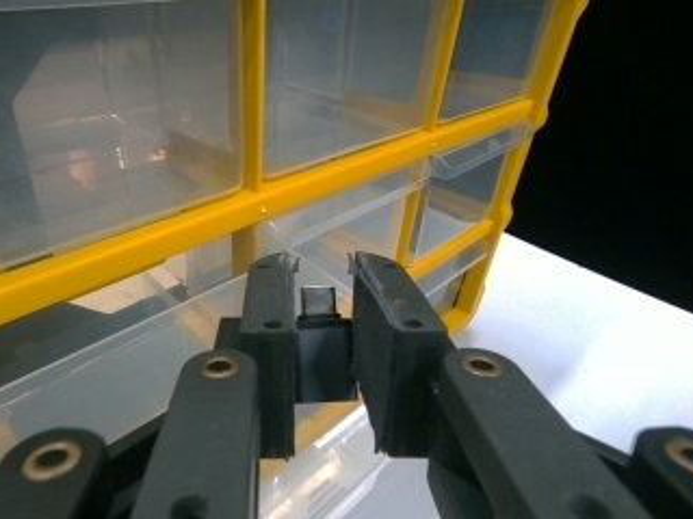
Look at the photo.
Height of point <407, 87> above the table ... 239 mm
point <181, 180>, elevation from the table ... 225 mm
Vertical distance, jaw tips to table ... 230 mm
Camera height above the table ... 302 mm
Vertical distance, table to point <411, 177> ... 192 mm
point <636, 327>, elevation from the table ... 0 mm
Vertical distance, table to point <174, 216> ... 213 mm
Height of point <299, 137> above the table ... 229 mm
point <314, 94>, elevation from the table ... 245 mm
